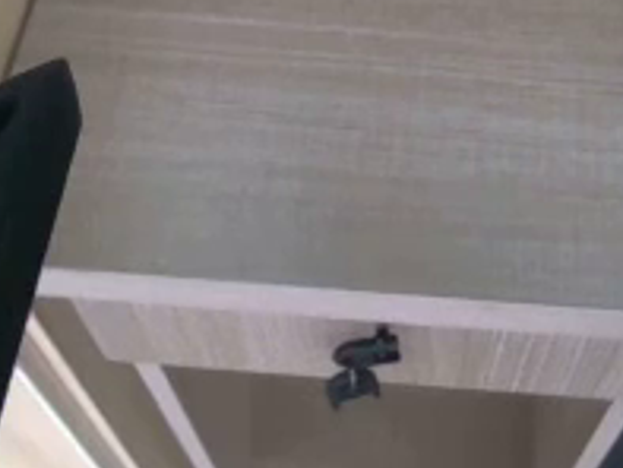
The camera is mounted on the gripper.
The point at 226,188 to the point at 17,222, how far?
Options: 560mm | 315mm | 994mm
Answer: 315mm
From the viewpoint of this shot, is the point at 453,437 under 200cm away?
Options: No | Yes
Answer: Yes
